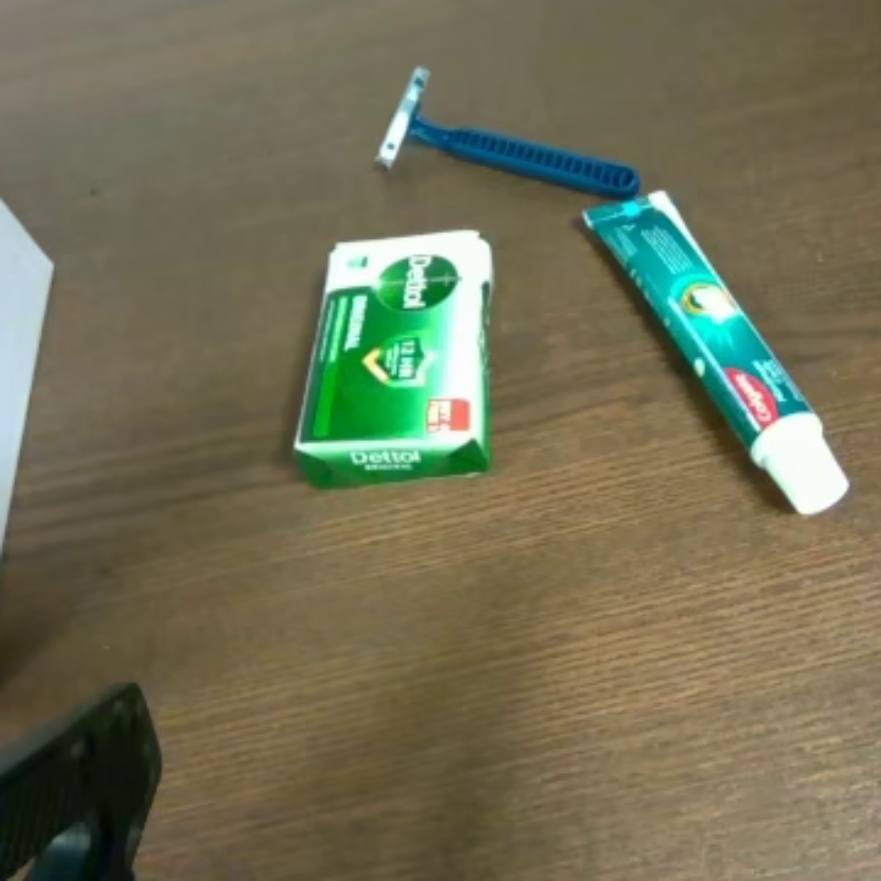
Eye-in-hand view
Q: The arm nudges the green packet located at column 397, row 368 directly toward the toothpaste tube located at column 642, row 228. In which image direction does the green packet located at column 397, row 368 move, left or right?
A: right
Q: Sweeping left in the camera image, does the gripper travel toward or away from the green packet located at column 397, row 368?
A: toward
Q: Should the camera pan right to bring the toothpaste tube to the centre of the shot?
A: yes
